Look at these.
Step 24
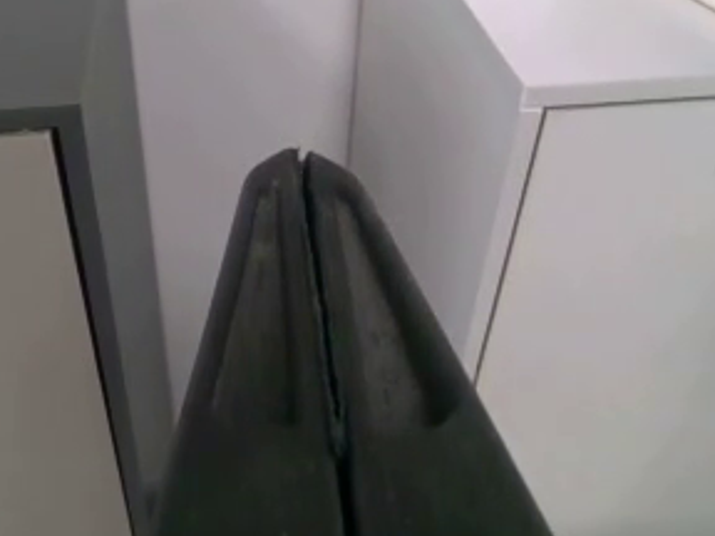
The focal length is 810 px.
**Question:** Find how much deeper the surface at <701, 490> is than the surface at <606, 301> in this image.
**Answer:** 172 mm

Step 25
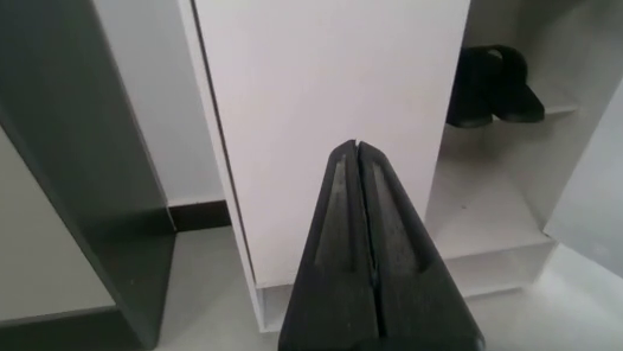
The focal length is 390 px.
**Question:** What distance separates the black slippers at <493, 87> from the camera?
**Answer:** 557 mm

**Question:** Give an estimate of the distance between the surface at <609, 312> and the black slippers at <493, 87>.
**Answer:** 499 mm

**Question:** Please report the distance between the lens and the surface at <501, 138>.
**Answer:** 744 mm

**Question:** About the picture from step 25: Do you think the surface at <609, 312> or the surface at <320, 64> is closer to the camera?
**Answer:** the surface at <320, 64>

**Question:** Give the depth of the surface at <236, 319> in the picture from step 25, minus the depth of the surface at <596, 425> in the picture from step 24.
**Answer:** 158 mm

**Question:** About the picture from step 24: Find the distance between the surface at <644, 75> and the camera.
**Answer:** 357 mm

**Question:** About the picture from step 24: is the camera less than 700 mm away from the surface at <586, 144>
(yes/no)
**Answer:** yes

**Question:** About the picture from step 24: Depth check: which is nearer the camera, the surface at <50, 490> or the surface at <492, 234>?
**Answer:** the surface at <492, 234>

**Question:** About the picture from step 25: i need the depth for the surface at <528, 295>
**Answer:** 723 mm

